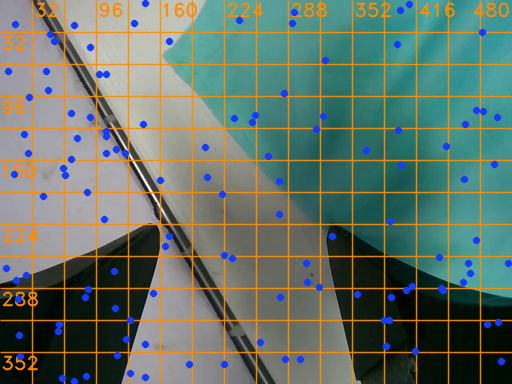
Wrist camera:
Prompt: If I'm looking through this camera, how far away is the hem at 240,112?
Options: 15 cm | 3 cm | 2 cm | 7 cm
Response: 15 cm

